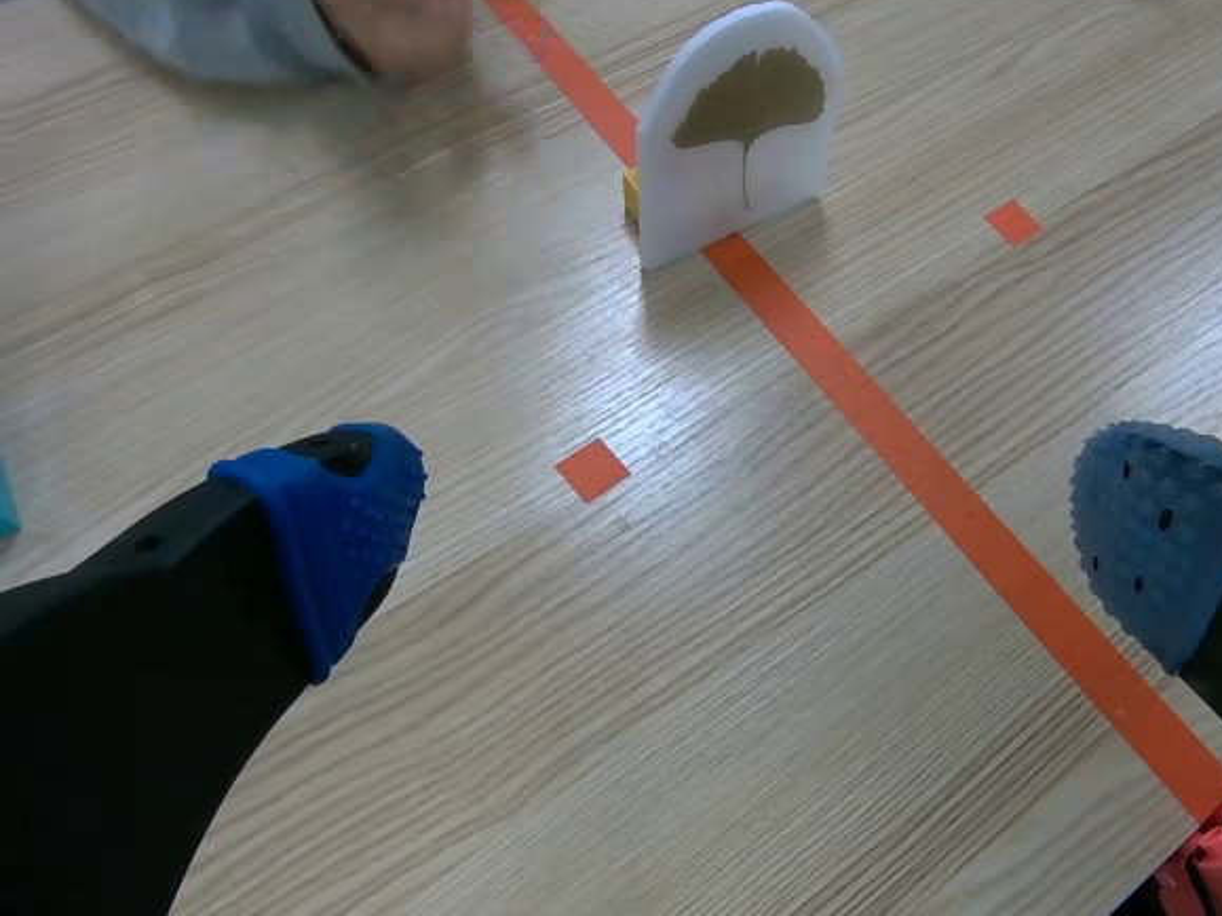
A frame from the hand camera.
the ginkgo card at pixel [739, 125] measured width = 8.3 cm.
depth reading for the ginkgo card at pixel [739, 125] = 30.4 cm.
